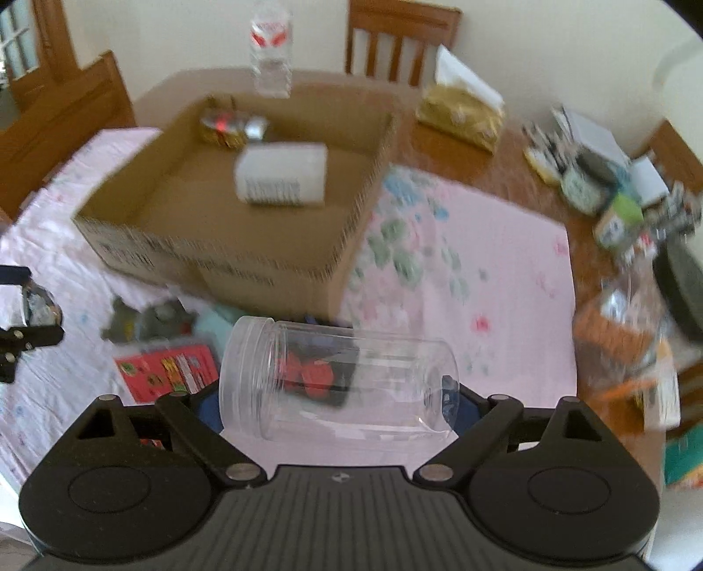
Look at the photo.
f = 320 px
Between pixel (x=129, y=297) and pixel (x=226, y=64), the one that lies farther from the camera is pixel (x=226, y=64).
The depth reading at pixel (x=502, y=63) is 857 mm.
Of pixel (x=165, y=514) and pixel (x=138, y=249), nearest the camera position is pixel (x=165, y=514).
